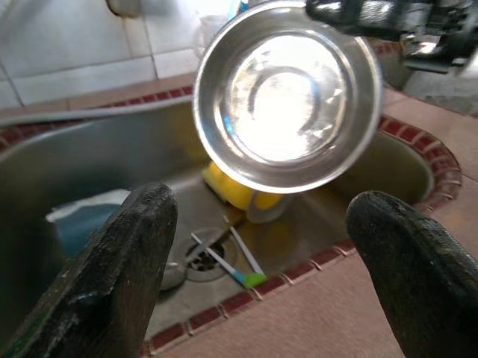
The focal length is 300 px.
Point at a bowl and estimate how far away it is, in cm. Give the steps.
Location: (287, 100)
Edge pixels: (206, 52), (364, 150)
Size in pixels = sqrt((364 - 206)^2 + (150 - 52)^2) = 186 px
Real size ≈ 15.6 cm
Depth = focal length * real size / size in pixels = 300 * 15.6 / 186 = 25.2 cm
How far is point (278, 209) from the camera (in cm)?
43.7
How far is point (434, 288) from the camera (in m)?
0.06
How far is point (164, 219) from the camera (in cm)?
8.9
